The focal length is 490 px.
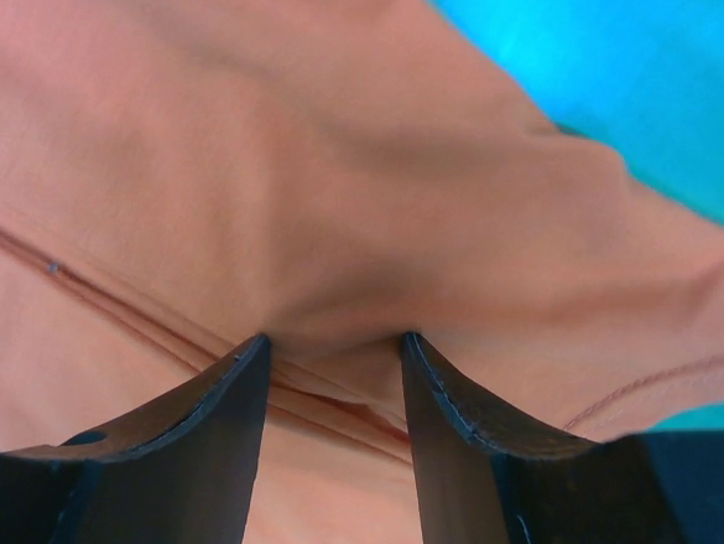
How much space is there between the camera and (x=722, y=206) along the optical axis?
127 mm

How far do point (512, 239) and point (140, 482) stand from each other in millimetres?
110

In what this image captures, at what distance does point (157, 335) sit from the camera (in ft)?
0.50

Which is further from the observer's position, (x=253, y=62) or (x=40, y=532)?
(x=253, y=62)

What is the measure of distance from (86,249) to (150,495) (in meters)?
0.10

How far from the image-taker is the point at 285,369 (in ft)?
0.52

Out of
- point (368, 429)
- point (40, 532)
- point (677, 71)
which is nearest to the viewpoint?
point (40, 532)

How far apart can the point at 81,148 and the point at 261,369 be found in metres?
0.08

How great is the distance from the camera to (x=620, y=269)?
0.14 meters

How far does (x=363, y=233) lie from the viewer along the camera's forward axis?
136 mm

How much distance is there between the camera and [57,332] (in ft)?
0.50

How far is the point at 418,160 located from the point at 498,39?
0.03 metres

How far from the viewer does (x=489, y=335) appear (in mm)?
146

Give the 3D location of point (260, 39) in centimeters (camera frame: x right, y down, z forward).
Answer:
(-2.5, -5.8, 12.1)

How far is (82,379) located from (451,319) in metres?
0.12

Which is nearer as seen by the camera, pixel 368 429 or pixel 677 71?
pixel 677 71

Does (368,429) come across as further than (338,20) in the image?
Yes

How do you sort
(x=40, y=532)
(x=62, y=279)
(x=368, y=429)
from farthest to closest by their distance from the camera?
(x=368, y=429), (x=62, y=279), (x=40, y=532)

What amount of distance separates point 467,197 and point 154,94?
0.286 feet

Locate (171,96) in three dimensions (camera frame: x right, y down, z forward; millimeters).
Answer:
(-50, -46, 127)

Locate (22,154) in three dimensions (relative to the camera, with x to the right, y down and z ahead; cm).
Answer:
(-9.0, -3.1, 12.8)

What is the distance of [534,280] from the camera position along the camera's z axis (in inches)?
5.48

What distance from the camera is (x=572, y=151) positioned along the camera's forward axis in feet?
0.41
